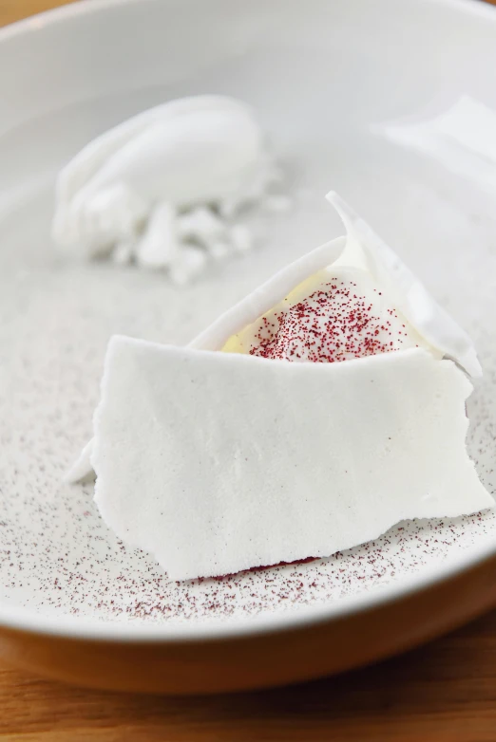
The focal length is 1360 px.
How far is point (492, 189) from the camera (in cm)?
44.3
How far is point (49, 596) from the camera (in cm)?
31.6
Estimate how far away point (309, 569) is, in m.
0.311
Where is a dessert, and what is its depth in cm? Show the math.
Location: (291, 419)
Edge pixels: (100, 505), (467, 340)
Size in the image = √((467 − 100)² + (505 − 340)²) = 402 px
Real size ≈ 9.5 cm
Depth = focal length × real size / size in the image = 1360 × 9.5 / 402 = 32.1 cm
